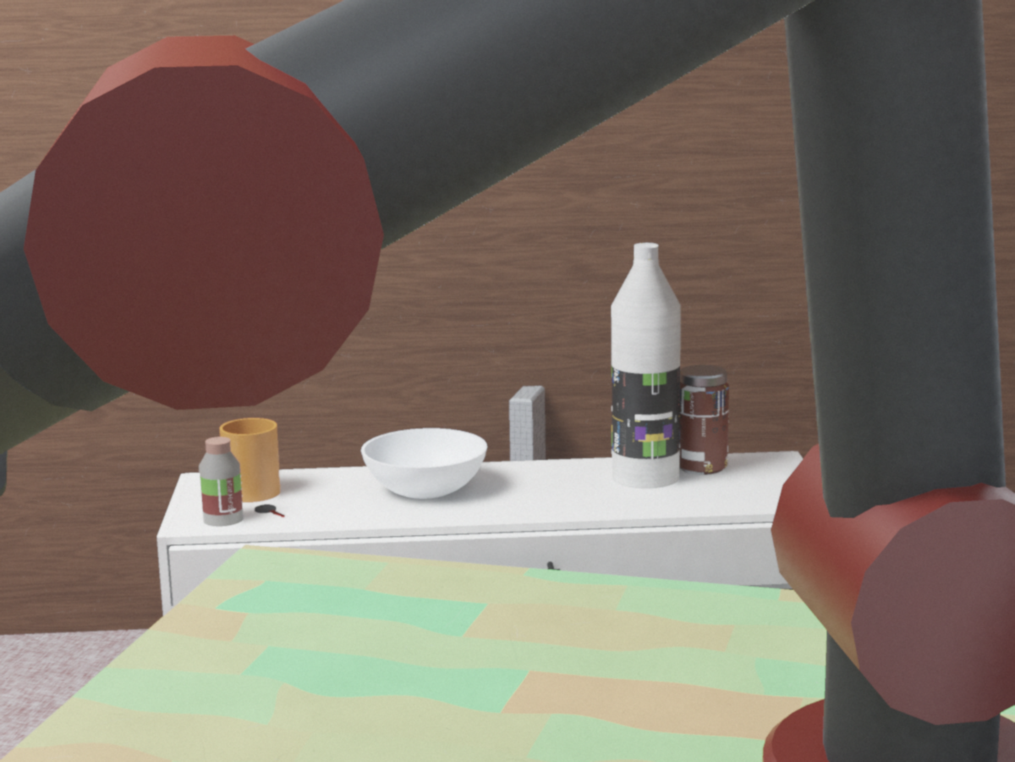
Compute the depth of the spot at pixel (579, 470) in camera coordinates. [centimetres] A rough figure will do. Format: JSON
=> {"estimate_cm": 231}
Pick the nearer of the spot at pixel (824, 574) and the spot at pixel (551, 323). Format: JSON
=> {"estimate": "spot at pixel (824, 574)"}
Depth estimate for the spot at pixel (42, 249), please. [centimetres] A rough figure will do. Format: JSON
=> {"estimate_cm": 47}
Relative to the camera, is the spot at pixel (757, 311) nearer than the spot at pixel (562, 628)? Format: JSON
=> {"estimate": false}
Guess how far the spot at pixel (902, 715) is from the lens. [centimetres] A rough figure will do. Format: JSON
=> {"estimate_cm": 72}
